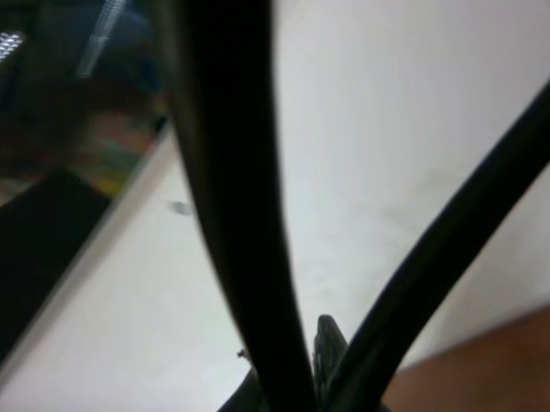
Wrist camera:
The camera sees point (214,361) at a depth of 54.0 centimeters.
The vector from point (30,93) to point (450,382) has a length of 367.5 centimeters.
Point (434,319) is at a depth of 40.5 centimeters.
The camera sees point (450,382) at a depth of 38.5 centimeters.
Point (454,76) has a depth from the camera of 26.6 centimeters.
